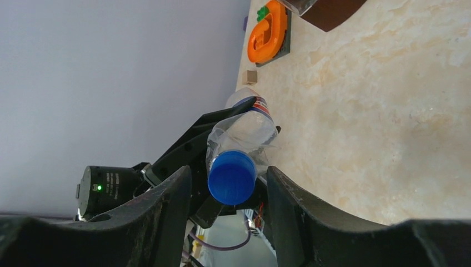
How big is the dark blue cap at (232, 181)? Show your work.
True size ~ 3.4 cm
Opposite edges: (232, 151), (232, 204)
Size in pixels = 204 - 151 = 53 px
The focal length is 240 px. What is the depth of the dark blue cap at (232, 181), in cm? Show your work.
Distance from the camera = focal length * true size / size in pixels = 240 * 3.4 / 53 = 15.4 cm
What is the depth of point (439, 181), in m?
0.258
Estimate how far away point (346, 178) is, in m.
0.365
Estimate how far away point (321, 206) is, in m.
0.085
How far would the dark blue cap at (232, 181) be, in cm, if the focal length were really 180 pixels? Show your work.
Distance from the camera = focal length * true size / size in pixels = 180 * 3.4 / 53 = 11.5 cm
